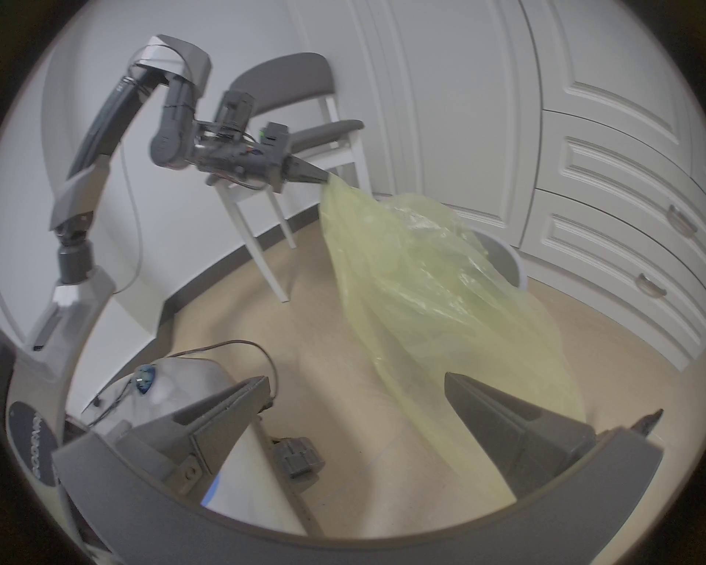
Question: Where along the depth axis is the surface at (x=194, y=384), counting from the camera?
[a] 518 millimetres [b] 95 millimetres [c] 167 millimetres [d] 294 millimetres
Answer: [c]

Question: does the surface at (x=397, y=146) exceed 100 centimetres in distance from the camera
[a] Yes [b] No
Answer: [b]

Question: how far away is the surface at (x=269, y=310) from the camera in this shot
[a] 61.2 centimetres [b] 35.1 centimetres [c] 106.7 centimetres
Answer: [a]

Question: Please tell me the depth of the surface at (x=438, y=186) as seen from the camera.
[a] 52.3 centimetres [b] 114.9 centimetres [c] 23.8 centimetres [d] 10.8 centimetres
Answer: [a]

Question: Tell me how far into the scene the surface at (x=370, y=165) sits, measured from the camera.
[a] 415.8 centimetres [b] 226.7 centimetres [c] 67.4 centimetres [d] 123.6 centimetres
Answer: [c]

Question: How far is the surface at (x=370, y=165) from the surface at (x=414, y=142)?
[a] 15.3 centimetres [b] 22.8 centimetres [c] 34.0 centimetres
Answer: [b]

